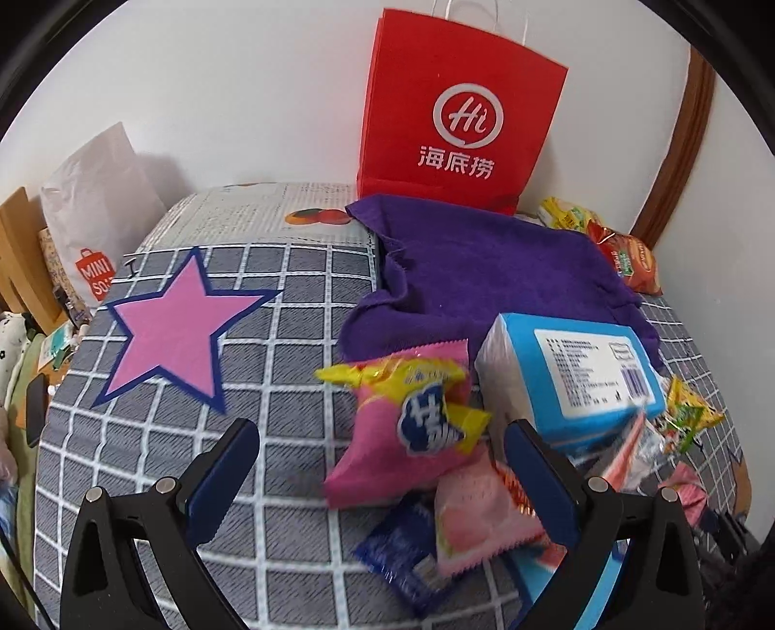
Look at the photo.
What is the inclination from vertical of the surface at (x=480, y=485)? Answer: 75°.
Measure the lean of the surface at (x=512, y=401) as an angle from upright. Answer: 2°.
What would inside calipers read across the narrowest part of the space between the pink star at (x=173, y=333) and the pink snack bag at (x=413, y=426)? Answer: 6.6 cm.
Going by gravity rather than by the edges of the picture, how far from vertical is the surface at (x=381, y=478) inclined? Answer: 45°.
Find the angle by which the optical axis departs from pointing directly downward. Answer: 45°.
